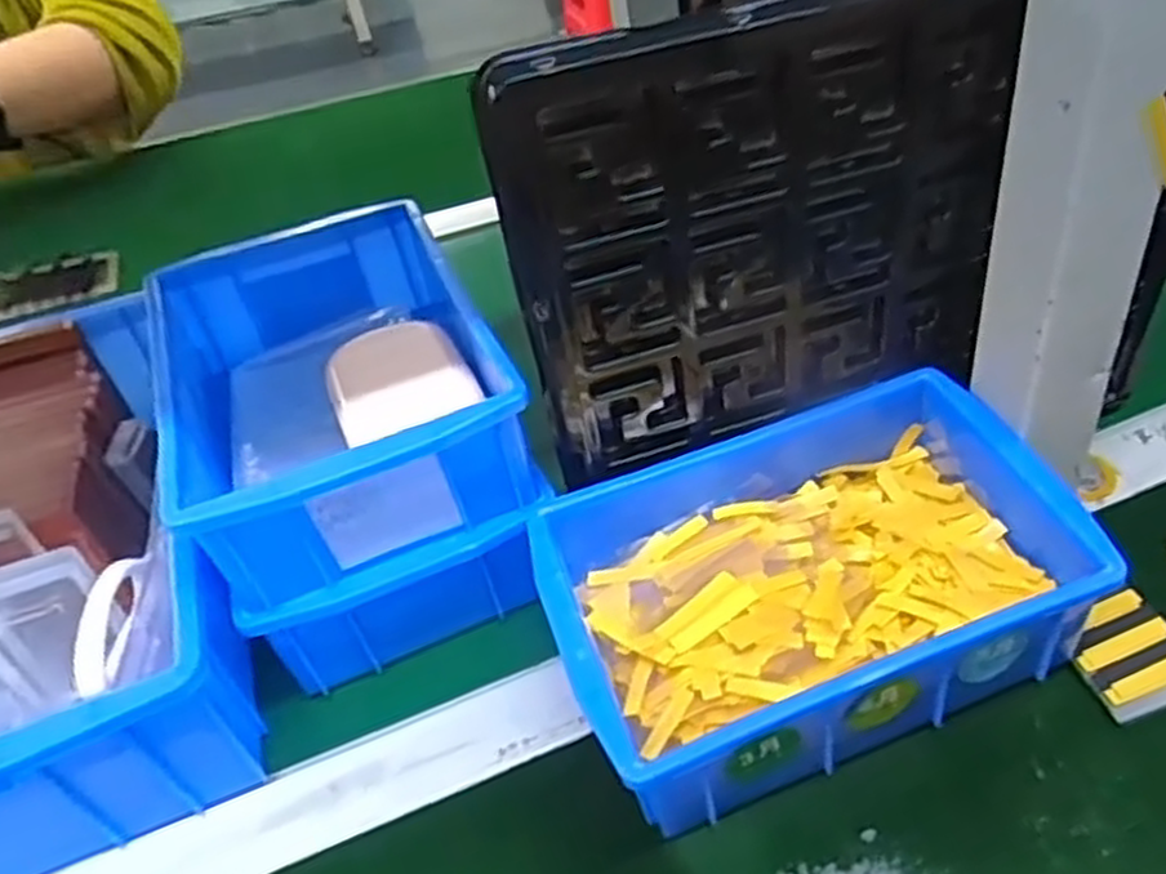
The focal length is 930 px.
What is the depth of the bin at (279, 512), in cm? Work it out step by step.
Endpoints: (165, 510), (527, 389)
Real size ≈ 17.0 cm
Size in pixels = √((527 - 165)² + (510 - 389)²) = 382 px
Depth = focal length · real size / size in pixels = 930 · 17.0 / 382 = 41.4 cm
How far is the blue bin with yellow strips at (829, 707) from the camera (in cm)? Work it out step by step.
Endpoints: (576, 697), (1070, 485)
Real size ≈ 22.0 cm
Size in pixels = √((1070 - 576)² + (697 - 485)²) = 538 px
Depth = focal length · real size / size in pixels = 930 · 22.0 / 538 = 38.0 cm
